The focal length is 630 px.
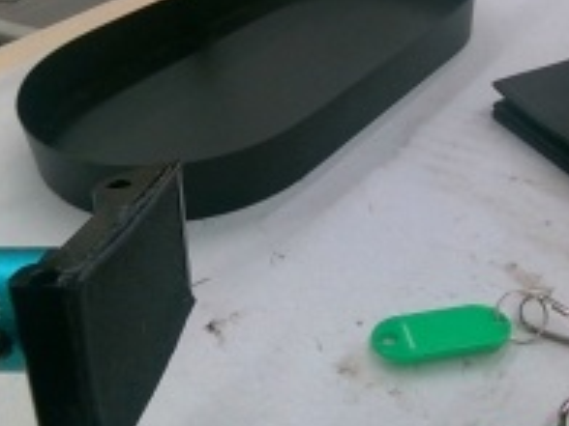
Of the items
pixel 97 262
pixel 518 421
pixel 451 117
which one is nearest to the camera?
pixel 97 262

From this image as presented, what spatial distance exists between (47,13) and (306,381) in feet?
6.859

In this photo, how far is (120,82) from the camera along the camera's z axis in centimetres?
37.2

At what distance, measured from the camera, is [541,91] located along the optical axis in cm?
30.1

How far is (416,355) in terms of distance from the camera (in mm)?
206

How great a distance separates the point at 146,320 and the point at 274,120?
0.813 feet

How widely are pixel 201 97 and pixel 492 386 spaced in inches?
8.97

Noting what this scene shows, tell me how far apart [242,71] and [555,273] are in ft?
0.720

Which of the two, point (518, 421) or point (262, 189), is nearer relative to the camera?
point (518, 421)

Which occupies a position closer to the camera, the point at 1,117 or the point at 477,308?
the point at 477,308

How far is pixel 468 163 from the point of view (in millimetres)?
287

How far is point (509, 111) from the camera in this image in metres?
0.306

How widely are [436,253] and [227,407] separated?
0.327 ft

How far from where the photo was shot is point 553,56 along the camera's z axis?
35.9 cm

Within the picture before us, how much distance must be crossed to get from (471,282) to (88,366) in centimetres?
18.3

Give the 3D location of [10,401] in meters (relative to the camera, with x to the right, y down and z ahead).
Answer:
(-0.088, 0.061, 0.215)

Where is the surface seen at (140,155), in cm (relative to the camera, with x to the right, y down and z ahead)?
(-6.9, -2.9, 31.5)

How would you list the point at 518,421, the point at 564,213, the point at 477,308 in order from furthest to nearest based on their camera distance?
the point at 564,213
the point at 477,308
the point at 518,421

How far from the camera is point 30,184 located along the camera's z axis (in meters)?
0.305

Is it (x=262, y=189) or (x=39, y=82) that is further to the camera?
(x=39, y=82)

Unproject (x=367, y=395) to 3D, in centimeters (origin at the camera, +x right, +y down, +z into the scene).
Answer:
(2.7, 5.8, 20.2)

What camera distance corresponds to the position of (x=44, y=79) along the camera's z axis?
0.331 meters

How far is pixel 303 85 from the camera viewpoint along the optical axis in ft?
1.171
